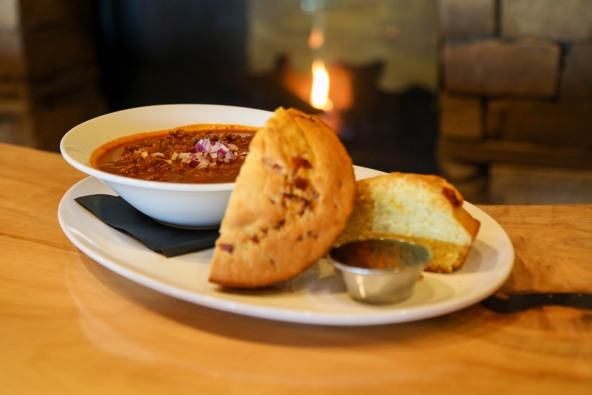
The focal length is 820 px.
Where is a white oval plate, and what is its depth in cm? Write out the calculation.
Pixel: (299, 291)
Opposite edges: (68, 237), (494, 291)
Span in the image = sqrt((494 - 68)^2 + (291 - 237)^2) = 429 px
Physical span ≈ 26.8 cm
Depth = focal length * physical span / span in the image = 820 * 26.8 / 429 = 51.2 cm
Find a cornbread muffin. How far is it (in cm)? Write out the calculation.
Pixel: (284, 203)
Opposite edges: (241, 286), (323, 123)
Span in the image = sqrt((323 - 241)^2 + (286 - 123)^2) = 182 px
Physical span ≈ 11.0 cm
Depth = focal length * physical span / span in the image = 820 * 11.0 / 182 = 49.6 cm
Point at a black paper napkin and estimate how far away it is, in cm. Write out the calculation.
Pixel: (147, 226)
Opposite edges: (74, 199), (212, 246)
Span in the image = sqrt((212 - 74)^2 + (246 - 199)^2) = 146 px
Physical span ≈ 10.3 cm
Depth = focal length * physical span / span in the image = 820 * 10.3 / 146 = 57.8 cm
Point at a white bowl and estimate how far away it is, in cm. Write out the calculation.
Pixel: (159, 193)
Opposite edges: (61, 141), (234, 184)
Span in the image = sqrt((234 - 61)^2 + (184 - 141)^2) = 178 px
Physical span ≈ 12.6 cm
Depth = focal length * physical span / span in the image = 820 * 12.6 / 178 = 58.0 cm
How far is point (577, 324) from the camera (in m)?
0.49
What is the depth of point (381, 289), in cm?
48.2
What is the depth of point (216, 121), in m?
0.73
